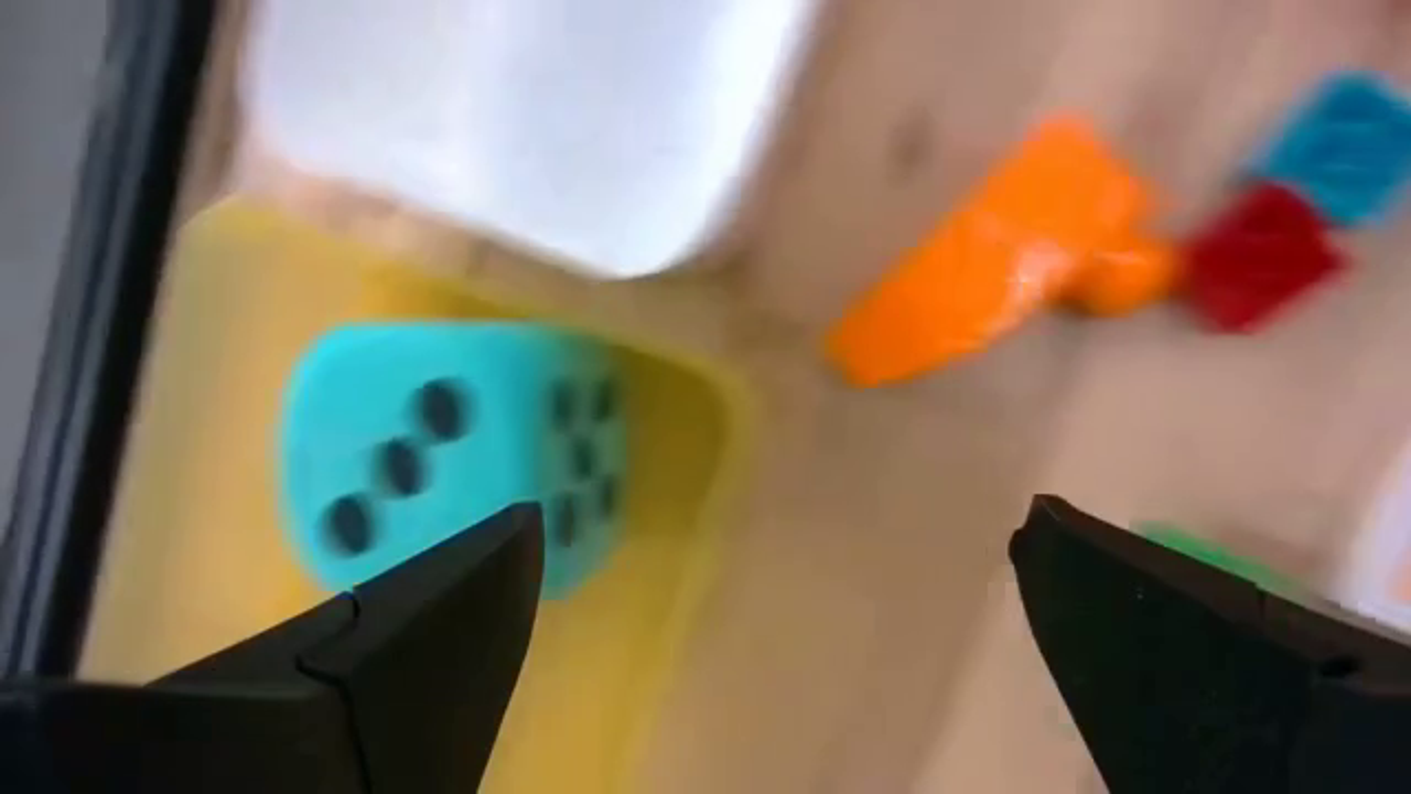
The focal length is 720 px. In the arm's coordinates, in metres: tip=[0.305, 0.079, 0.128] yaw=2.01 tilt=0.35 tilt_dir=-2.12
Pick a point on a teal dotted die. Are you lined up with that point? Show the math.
Teal dotted die: at (453, 417)
Spot straight below the gripper: (824, 434)
Error right in the image ~ -0.093 m
Error up in the image ~ 0.011 m
Image right, in the arm's axes = (cos(yaw), sin(yaw)) = (cos(2.01), sin(2.01)) = (-0.425, 0.905)
Image up, in the arm's axes = (-sin(yaw), cos(yaw)) = (-0.905, -0.425)
Move = error right * image right + error up * image up = -0.093 * (-0.425, 0.905) + 0.011 * (-0.905, -0.425) = (0.030, -0.089) m
Goal = tip + move = (0.305, 0.079) + (0.030, -0.089) = (0.335, -0.010) m
Length of the move = sqrt(0.030**2 + (-0.089)**2) = 0.094 m
Lined up (within 0.02 m)? 0.094 >= 0.02, so no
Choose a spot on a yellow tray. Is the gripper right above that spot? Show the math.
Yellow tray: at (203, 581)
Spot straight below the gripper: (824, 434)
Error right in the image ~ -0.266 m
Error up in the image ~ -0.067 m
Image right, in the arm's axes = (cos(yaw), sin(yaw)) = (cos(2.01), sin(2.01)) = (-0.425, 0.905)
Image up, in the arm's axes = (-sin(yaw), cos(yaw)) = (-0.905, -0.425)
Move = error right * image right + error up * image up = -0.266 * (-0.425, 0.905) + (-0.067) * (-0.905, -0.425) = (0.174, -0.212) m
Goal = tip + move = (0.305, 0.079) + (0.174, -0.212) = (0.479, -0.133) m
Length of the move = sqrt(0.174**2 + (-0.212)**2) = 0.274 m
Lined up (within 0.02 m)? 0.274 >= 0.02, so no
